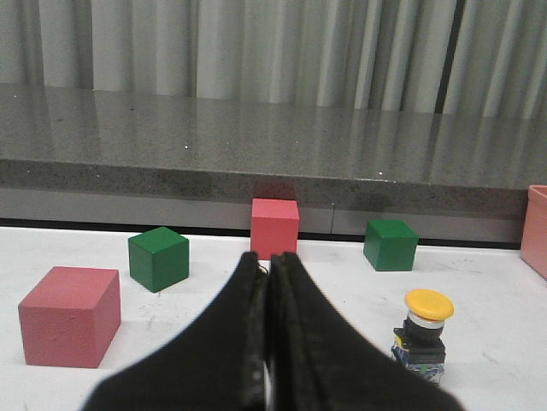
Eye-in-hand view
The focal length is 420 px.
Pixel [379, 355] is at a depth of 7.1 centimetres.
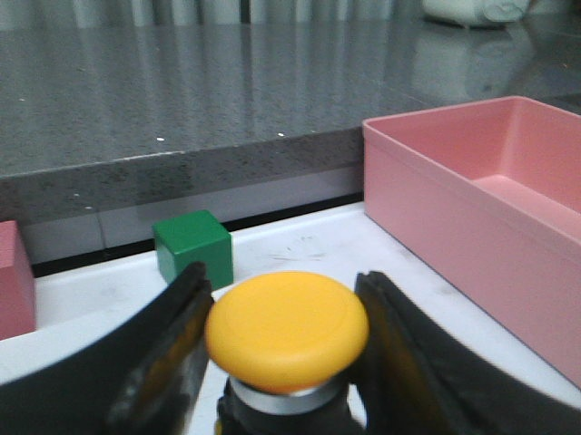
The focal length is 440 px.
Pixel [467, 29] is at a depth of 104.9 centimetres.
